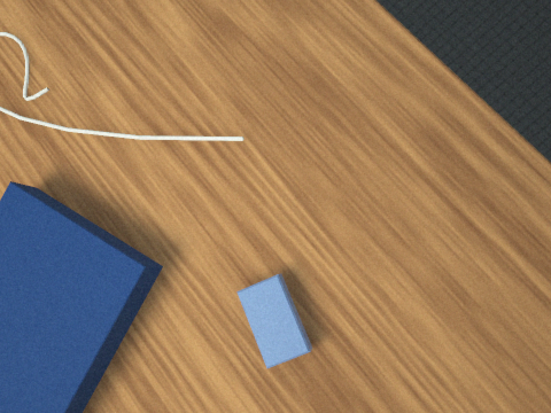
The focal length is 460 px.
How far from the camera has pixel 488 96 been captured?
3.920 ft

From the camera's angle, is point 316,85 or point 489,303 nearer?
point 489,303

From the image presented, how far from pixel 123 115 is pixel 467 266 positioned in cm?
30.3

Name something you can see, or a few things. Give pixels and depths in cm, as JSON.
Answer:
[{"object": "box", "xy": [32, 312], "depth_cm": 34.7}, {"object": "block", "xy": [274, 320], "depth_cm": 33.1}]

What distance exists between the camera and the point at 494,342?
1.058ft

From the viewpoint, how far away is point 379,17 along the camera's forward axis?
365mm

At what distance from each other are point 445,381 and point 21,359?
0.317m

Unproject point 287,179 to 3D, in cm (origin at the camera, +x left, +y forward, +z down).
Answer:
(-0.9, 36.1, -2.1)

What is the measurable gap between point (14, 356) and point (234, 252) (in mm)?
189

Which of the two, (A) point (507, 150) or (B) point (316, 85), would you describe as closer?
(A) point (507, 150)

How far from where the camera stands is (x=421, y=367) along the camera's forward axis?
12.91 inches

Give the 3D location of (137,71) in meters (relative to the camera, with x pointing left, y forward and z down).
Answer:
(0.122, 0.395, -0.119)

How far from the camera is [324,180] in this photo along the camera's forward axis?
356 mm

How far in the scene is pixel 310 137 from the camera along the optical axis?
0.362m

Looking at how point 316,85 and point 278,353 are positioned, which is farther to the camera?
point 316,85

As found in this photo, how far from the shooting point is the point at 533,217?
328 millimetres

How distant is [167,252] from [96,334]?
0.081 metres

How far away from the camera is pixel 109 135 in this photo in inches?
15.33
